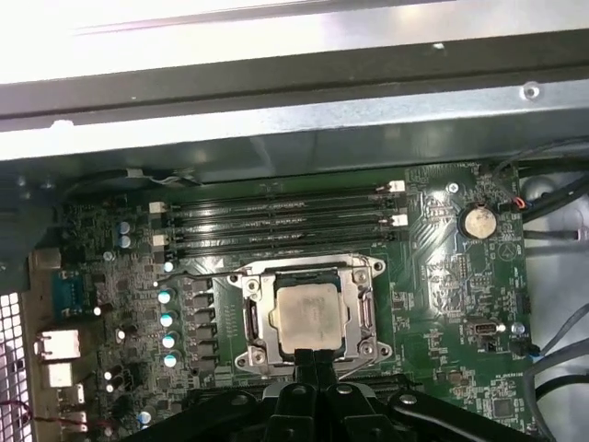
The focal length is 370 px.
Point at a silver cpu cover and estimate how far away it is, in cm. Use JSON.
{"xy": [322, 313], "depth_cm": 23.0}
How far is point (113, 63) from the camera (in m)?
0.263
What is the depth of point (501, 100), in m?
0.088
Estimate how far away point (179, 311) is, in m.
0.240
